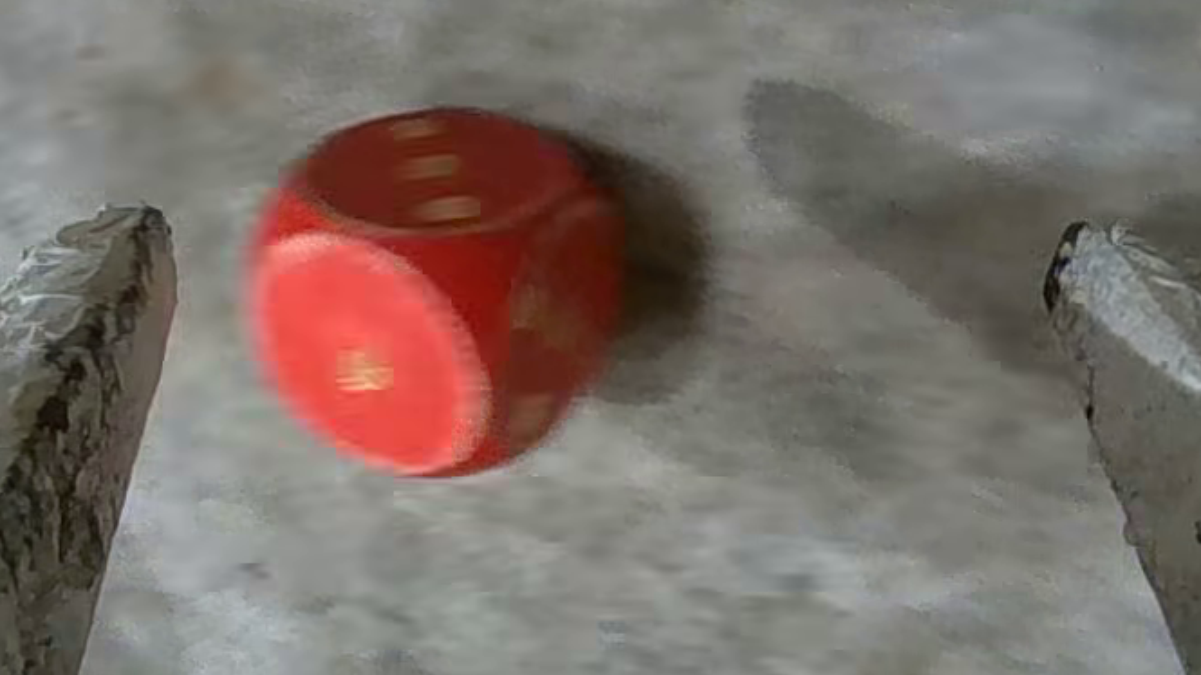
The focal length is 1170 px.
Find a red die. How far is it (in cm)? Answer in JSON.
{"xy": [434, 286], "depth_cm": 17.7}
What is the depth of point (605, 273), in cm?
20.5
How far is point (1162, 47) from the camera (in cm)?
15.8
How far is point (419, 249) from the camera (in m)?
0.18
